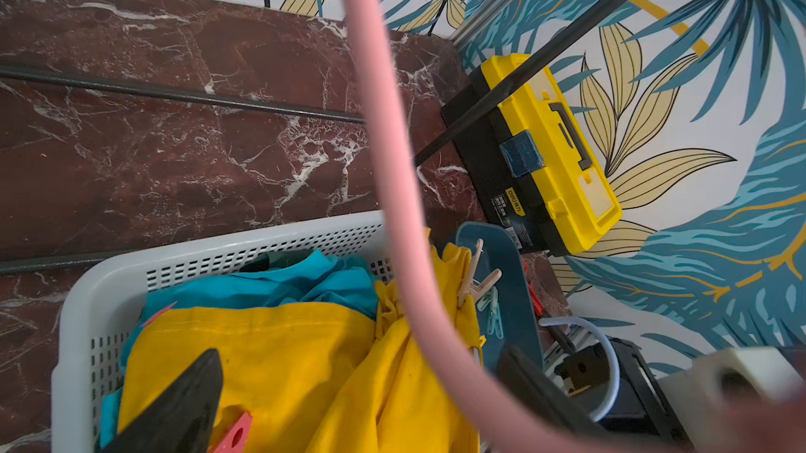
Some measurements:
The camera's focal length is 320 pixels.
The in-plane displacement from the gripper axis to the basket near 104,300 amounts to 19.5 cm left and 9.7 cm down.
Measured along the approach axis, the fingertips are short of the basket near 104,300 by 11.5 cm.
